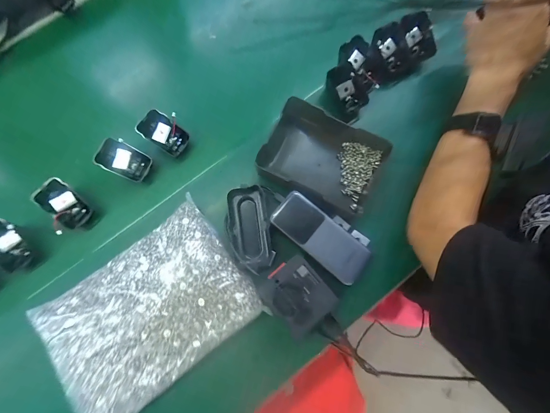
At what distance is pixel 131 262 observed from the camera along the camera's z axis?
1.112 feet

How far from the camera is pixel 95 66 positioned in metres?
0.713

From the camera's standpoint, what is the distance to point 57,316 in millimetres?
339

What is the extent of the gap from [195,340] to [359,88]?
0.414 metres

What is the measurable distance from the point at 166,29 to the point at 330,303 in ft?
2.524

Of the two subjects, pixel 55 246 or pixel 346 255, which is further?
pixel 55 246

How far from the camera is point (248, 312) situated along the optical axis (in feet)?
1.095

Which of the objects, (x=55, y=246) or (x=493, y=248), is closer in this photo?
(x=493, y=248)

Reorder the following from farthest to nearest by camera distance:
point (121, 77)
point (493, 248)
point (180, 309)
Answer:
point (121, 77) > point (180, 309) > point (493, 248)

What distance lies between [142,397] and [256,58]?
2.824ft

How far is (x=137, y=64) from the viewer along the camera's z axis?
0.776m

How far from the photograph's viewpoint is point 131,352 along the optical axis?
0.318m

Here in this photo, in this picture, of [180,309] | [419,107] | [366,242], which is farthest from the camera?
[419,107]

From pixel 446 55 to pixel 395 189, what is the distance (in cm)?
21.7

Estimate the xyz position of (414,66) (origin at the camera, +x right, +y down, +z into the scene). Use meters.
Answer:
(0.221, -0.222, 0.435)

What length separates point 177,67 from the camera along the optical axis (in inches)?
32.65

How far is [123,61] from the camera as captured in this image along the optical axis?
0.751 m

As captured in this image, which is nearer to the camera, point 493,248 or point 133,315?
point 493,248

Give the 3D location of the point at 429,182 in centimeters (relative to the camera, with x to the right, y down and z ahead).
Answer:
(19.4, -3.0, 34.4)

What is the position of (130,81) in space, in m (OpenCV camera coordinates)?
(-0.424, -0.368, 0.806)

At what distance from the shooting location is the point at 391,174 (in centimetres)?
47.2

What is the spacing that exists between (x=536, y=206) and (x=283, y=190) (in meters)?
0.280

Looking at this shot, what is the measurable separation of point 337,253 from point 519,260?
170 mm
